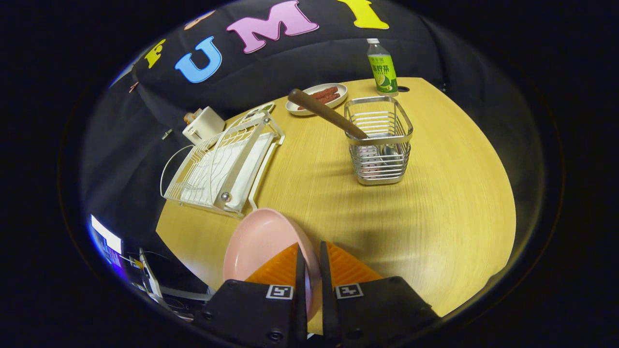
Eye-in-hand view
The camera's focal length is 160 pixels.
**Question:** From the camera, how far is the surface at <303, 79>? Round it.
**Answer:** 0.56 metres

**Question:** From the camera, how far is the surface at <287, 135>? Round it.
**Answer:** 0.39 metres

**Question:** From the camera, how far is the surface at <251, 280>? Round it.
**Answer:** 0.08 metres

**Question:** From the camera, how far is the surface at <266, 238>? Round it.
**Answer:** 0.21 metres

**Question:** From the camera, how far is the surface at <272, 219>? Round it.
**Answer:** 0.22 metres

**Question:** From the camera, how far is the surface at <283, 292>? Round it.
**Answer:** 0.06 metres

**Question:** Estimate depth: the surface at <357, 208>. Round it.
**Answer:** 0.21 metres

**Question:** What distance separates the surface at <251, 280> from the surface at <303, 79>? Round it.
**Answer:** 0.75 metres

